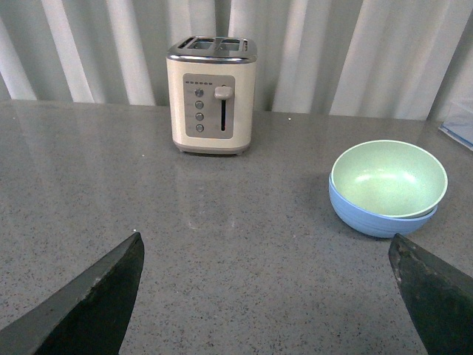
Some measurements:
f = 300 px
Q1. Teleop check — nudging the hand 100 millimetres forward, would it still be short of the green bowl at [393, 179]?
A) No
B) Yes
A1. B)

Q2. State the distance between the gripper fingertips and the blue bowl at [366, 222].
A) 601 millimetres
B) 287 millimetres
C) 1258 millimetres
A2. B)

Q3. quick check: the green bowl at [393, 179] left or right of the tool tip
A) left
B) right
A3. B)

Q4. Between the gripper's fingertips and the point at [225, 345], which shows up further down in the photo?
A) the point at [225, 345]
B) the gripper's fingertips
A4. A)

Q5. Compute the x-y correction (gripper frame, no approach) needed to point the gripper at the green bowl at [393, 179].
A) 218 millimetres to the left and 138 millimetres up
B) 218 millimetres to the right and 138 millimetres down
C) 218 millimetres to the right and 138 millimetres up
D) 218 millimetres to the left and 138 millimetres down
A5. B)

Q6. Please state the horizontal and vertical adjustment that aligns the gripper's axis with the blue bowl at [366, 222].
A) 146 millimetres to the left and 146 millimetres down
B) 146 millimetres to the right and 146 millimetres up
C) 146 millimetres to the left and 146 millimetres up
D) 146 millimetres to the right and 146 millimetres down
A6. D)

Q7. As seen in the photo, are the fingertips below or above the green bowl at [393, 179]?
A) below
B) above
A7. A)

